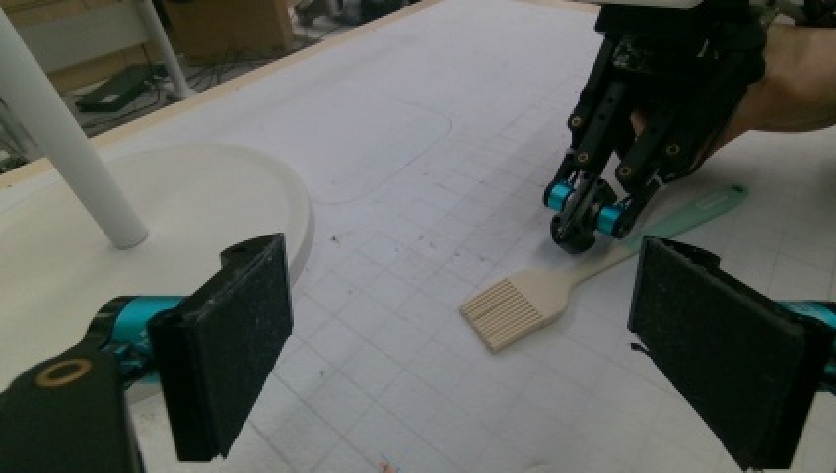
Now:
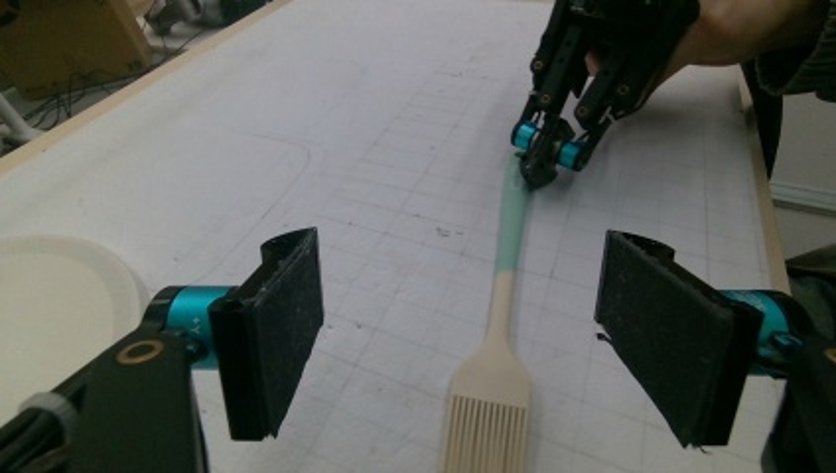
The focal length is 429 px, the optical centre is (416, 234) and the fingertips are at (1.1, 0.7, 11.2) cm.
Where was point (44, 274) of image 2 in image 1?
[239, 172]
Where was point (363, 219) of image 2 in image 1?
[494, 181]
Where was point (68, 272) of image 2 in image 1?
[256, 174]
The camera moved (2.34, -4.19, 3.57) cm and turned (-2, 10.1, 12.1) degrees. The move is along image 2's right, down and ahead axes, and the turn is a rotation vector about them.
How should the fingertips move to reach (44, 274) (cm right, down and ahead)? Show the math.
In image 1: (239, 172)
Lens distortion: small
Without the rotation = (239, 172) rotated by (2, -10.1, -12.1) degrees = (130, 201)
Shift in x = 130 - 44 = 86 px
Pixels from centre = 130 - 416 = -286 px
Depth = (focal length * move right - pixels from centre * move ahead) / shift = (429 * 2.34 - (-286) * 3.57) / 86 = (1003.86 - (-1021.02)) / 86 = 2024.88 / 86 = 23.5 cm
Right of the camera ~ -20.7 cm
Down from the camera ~ 2.2 cm
From the fingertips = (right, down, depth) - fingertips = (-20.7, 2.2, 23.5) - (1.1, 0.7, 11.2) = (-21.8, 1.5, 12.3) cm
If I closed now, would that point be between the fingertips? no
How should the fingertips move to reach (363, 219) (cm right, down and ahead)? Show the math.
In image 1: (494, 181)
Lens distortion: small
Without the rotation = (494, 181) rotated by (2, -10.1, -12.1) degrees = (404, 159)
Shift in y = 159 - 219 = -60 px
Pixels from centre = 159 - 234 = -75 px
Depth = (focal length * move down - pixels from centre * move ahead) / shift = (429 * (-4.19) - (-75) * 3.57) / (-60) = (-1797.51 - (-267.75)) / (-60) = -1529.76 / (-60) = 25.5 cm
Right of the camera = (x - centre x) * depth / focal length = (363 - 416) * 25.5 / 429 = -3.2 cm
Down from the camera = (y - centre y) * depth / focal length = (219 - 234) * 25.5 / 429 = -0.9 cm
From the fingertips = (right, down, depth) - fingertips = (-3.2, -0.9, 25.5) - (1.1, 0.7, 11.2) = (-4.3, -1.6, 14.3) cm
If I closed now, would that point be between the fingertips? no
